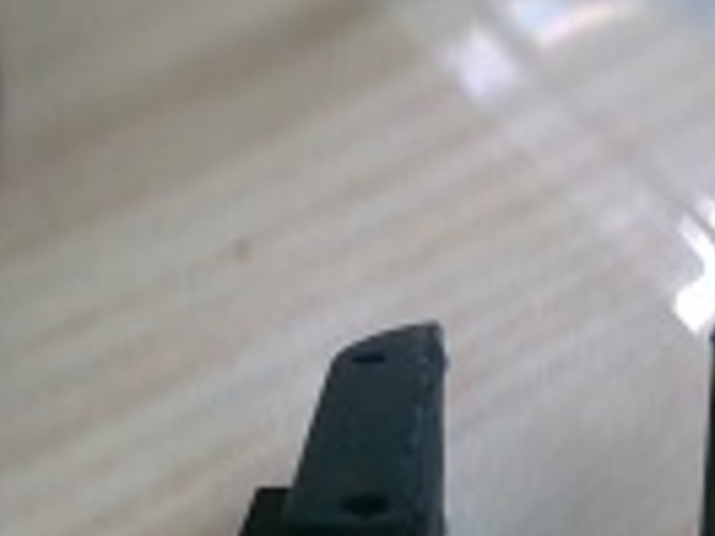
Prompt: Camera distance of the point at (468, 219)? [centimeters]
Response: Estimated at 16.4 cm.

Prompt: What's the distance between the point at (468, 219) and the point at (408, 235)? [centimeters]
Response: Roughly 0.9 cm in a straight line.

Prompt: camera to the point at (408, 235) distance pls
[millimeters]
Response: I'd estimate 162 mm.

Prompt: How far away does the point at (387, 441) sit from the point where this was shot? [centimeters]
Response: Maybe 8.5 cm.

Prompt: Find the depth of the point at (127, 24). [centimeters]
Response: It's 18.8 cm away.

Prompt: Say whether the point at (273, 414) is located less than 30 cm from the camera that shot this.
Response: Yes

